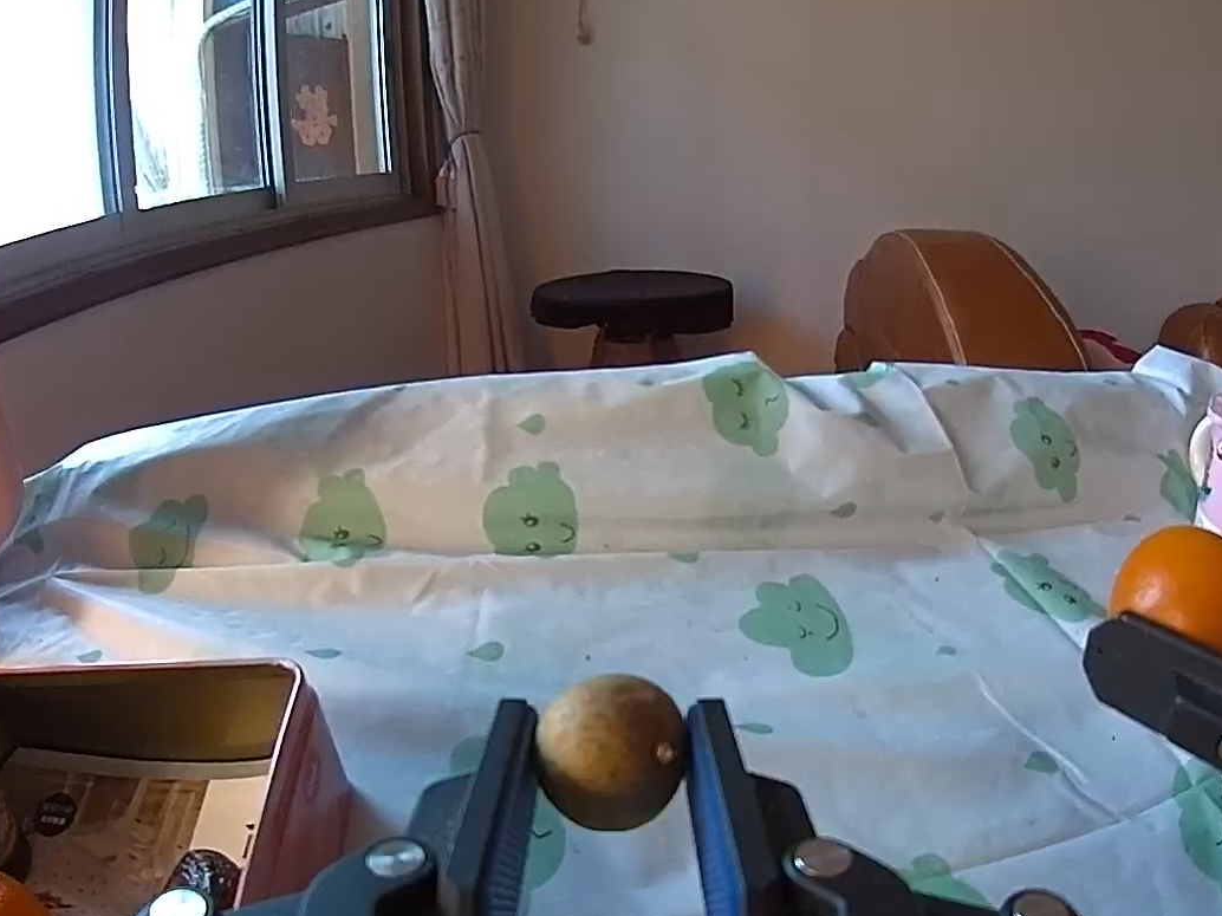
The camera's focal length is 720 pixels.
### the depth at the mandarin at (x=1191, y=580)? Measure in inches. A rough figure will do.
~4 in

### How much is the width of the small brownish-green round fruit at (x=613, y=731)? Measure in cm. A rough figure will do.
~2 cm

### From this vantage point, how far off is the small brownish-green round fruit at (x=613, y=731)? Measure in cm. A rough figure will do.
~10 cm

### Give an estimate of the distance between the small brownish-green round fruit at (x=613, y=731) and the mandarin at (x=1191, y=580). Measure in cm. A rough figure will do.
~11 cm

